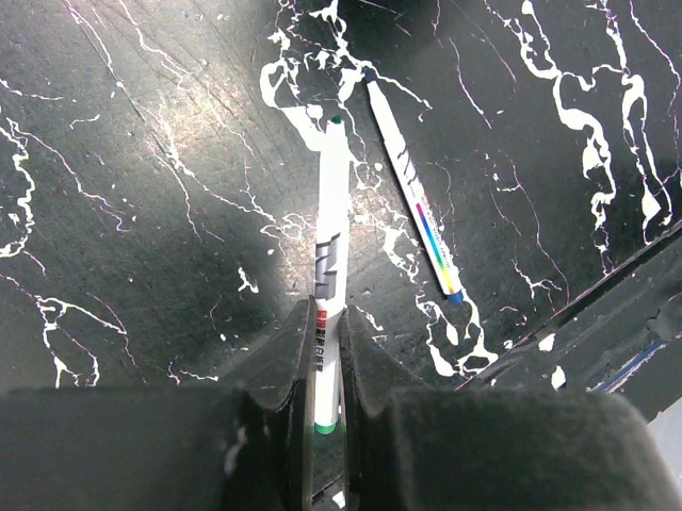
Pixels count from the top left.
Query: Looking at this photo, is the point at (249,192) or the point at (309,302) farther from where the picture was taken?
Result: The point at (249,192).
Query: Looking at this photo, is the point at (450,301) or the point at (214,92) farther from where the picture was taken?
Result: The point at (450,301).
Query: Looking at this photo, is the point at (403,331) or the point at (66,170) farther from where the picture was taken?
Result: The point at (403,331).
Query: What depth does the camera see the point at (216,138) at in mm?
Result: 198 mm.
Query: Give an estimate of the distance between the point at (66,170) and the point at (309,302). Measure in mm.
Result: 131 mm.
Query: How distant is the point at (216,138) from the point at (214,92) in mm?
Result: 21 mm.
